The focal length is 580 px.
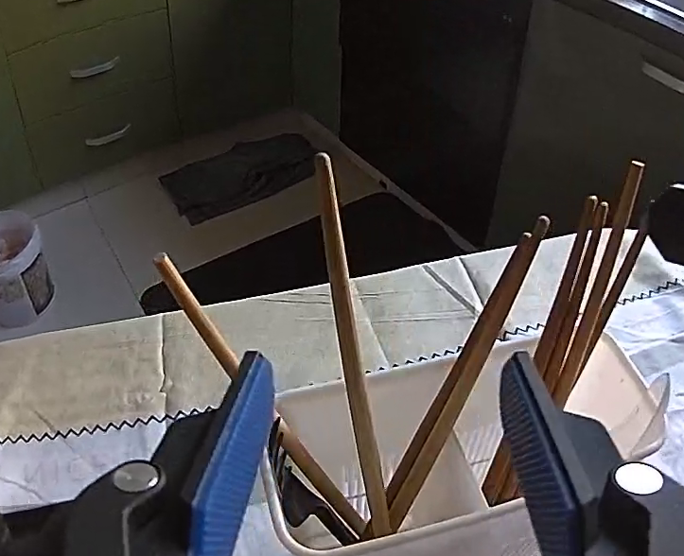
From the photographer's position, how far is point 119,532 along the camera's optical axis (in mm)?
72

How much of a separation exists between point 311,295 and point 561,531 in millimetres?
376

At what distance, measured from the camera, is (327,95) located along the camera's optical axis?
5.572ft

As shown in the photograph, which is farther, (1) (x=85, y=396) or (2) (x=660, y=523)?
(1) (x=85, y=396)

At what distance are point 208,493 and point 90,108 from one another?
1640mm

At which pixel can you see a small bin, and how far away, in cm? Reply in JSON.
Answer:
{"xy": [8, 268], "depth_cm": 119.6}

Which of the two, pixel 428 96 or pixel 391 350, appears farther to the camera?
pixel 428 96

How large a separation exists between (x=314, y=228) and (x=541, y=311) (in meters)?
1.175

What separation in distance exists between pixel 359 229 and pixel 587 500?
4.896 ft

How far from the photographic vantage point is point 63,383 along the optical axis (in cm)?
38.1

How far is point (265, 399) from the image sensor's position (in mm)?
116

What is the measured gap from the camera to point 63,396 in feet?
1.224

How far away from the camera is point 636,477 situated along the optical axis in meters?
0.074

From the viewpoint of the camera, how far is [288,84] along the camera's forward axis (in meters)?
1.830

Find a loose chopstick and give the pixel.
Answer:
[348, 344]

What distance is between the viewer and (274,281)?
1442 millimetres

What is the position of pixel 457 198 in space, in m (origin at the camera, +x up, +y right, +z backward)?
(0.194, 0.281, -1.391)

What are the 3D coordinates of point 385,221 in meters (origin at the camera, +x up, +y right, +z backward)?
(0.153, 0.118, -1.575)

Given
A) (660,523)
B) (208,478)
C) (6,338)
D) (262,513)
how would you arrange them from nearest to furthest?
(660,523) → (208,478) → (262,513) → (6,338)

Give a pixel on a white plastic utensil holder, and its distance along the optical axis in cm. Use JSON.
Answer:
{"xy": [438, 551], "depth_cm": 19.0}

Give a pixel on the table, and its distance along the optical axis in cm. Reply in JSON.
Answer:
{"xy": [87, 390], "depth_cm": 37.9}
